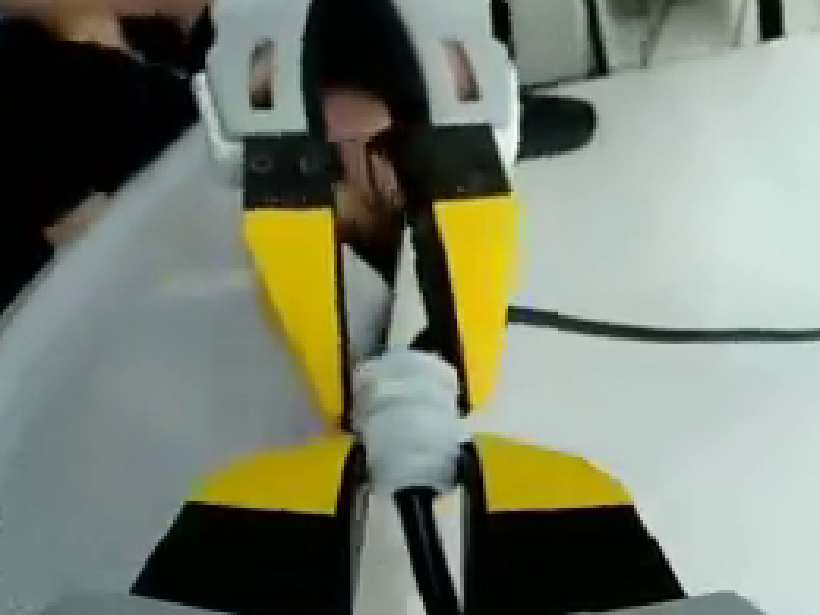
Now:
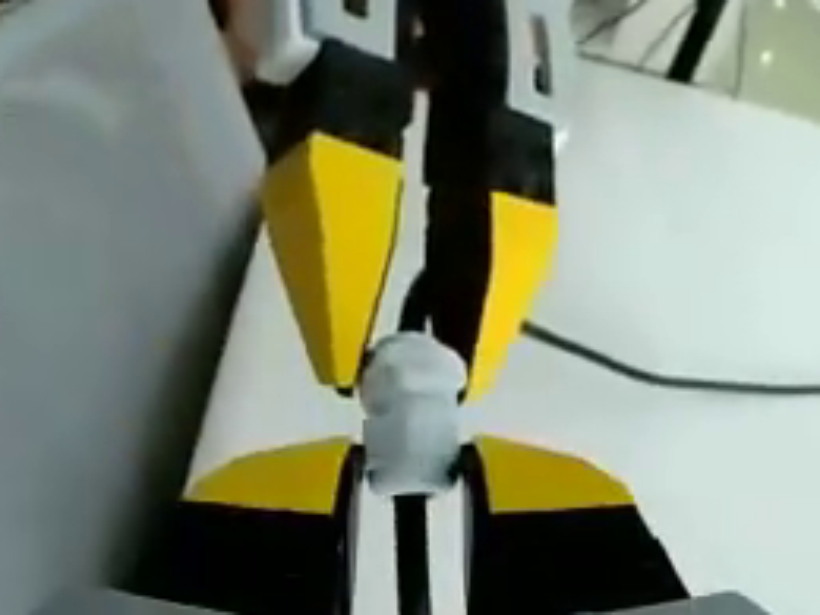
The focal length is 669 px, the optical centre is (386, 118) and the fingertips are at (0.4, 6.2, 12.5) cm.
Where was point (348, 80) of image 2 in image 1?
[265, 162]
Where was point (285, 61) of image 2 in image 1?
[226, 168]
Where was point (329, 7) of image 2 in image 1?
[240, 113]
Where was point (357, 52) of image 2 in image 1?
[271, 137]
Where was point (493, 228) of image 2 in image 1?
[443, 235]
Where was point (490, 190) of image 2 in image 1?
[433, 203]
